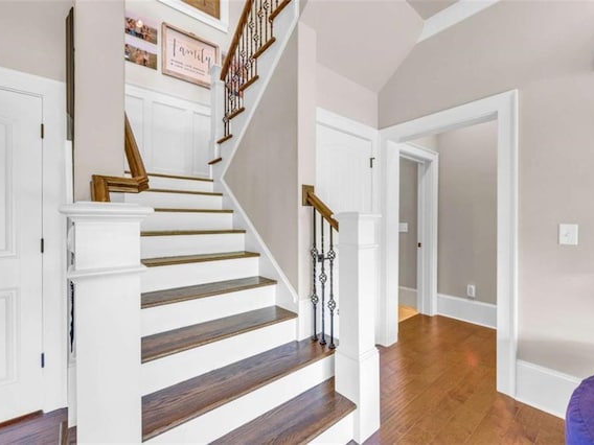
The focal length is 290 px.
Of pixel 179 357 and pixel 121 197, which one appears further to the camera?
pixel 121 197

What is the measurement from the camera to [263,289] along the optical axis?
211cm

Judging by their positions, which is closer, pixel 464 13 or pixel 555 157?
pixel 555 157

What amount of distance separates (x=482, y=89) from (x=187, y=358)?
8.87 ft

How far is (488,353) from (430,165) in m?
2.20

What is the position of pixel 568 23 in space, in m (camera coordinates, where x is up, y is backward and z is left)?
(1.26, -1.80, -1.72)

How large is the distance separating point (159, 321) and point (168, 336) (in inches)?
4.4

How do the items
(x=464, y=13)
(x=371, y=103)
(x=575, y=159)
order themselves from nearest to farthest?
(x=575, y=159)
(x=464, y=13)
(x=371, y=103)

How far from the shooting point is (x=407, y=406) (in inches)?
76.0

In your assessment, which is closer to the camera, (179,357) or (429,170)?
(179,357)

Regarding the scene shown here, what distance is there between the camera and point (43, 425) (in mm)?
1917

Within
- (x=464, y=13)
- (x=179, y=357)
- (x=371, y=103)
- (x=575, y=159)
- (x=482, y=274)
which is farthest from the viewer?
(x=482, y=274)

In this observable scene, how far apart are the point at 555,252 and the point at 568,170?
53 cm

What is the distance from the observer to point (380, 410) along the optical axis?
1878 mm

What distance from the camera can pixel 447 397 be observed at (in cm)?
203

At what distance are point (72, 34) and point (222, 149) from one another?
1381mm

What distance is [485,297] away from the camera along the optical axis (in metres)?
3.35

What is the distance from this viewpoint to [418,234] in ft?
12.5

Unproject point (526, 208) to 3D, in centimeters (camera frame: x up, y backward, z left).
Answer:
(10, -198, -159)

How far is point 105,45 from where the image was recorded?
150 centimetres

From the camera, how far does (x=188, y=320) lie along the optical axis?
1792mm

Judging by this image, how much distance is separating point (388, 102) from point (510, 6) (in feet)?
3.50

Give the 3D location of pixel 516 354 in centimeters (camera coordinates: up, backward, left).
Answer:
(-94, -203, -156)
